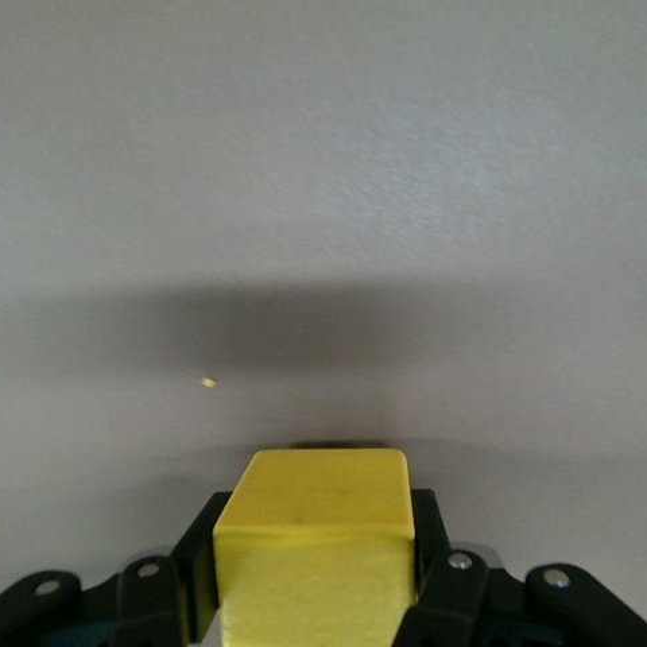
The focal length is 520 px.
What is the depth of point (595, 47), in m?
0.163
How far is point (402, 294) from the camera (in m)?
0.175
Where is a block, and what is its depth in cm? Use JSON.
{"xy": [313, 553], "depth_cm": 12.7}
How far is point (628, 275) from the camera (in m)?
0.173
